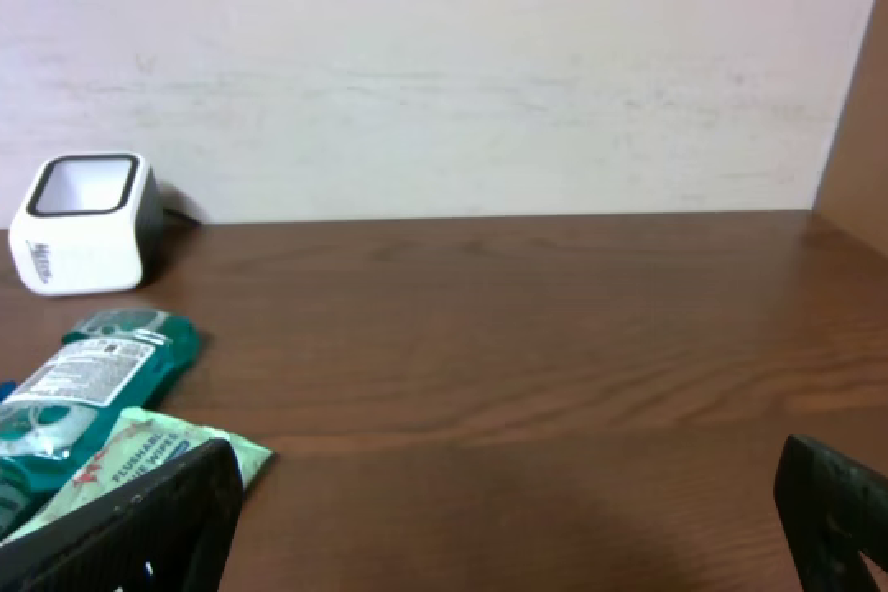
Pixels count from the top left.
Input: Camera's-eye view: which sideways move, left or right, would carry the gripper clear of the pale green packet at 152,436? Return JSON.
Output: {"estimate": "right"}
Input: Looking through the wrist camera, on which side of the gripper would you not find the pale green packet at 152,436: left or right? Return JSON.
Output: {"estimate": "right"}
Input: If the gripper moved a little to the left in this view, would it get closer to the barcode label at 83,377? Return JSON.
Output: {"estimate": "yes"}
Input: Which side edge of the image, right or left, would the barcode label at 83,377 reach if pushed sideways along the longest route out? Return JSON.
Output: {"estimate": "right"}
